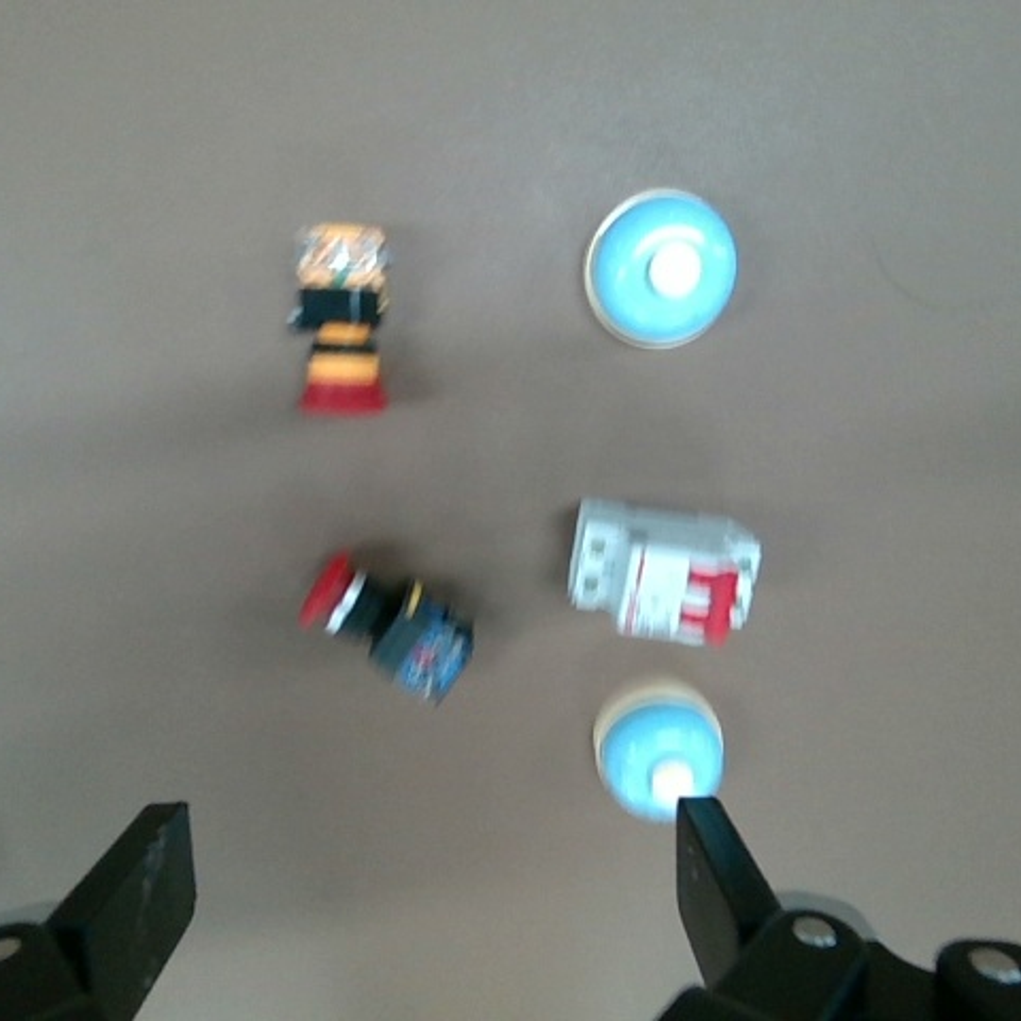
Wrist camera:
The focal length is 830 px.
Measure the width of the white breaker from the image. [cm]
8
